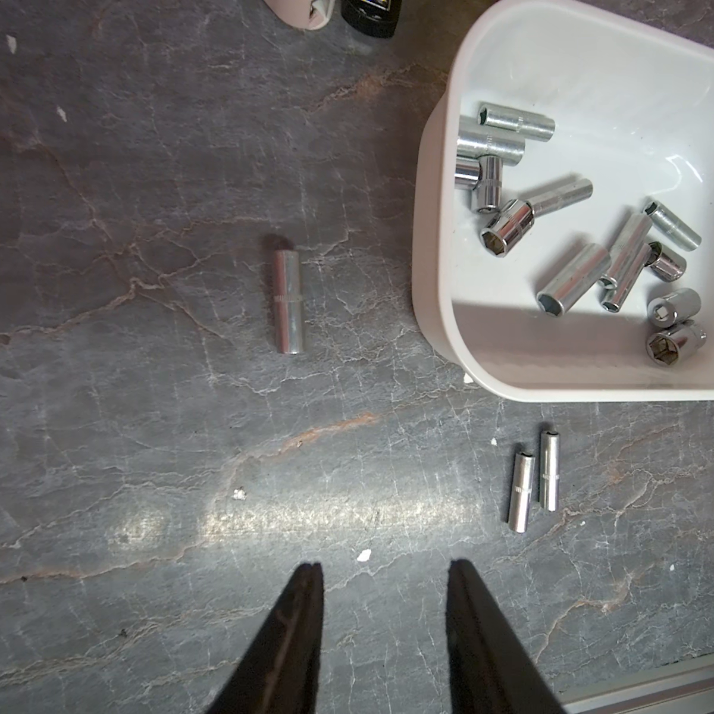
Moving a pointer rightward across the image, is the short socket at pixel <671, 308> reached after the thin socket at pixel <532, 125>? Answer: yes
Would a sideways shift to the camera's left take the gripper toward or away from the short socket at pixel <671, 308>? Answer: away from
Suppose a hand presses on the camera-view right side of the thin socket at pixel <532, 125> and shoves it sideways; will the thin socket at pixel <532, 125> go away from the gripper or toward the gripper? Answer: toward the gripper
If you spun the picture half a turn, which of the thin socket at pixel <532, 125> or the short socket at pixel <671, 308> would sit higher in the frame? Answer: the short socket
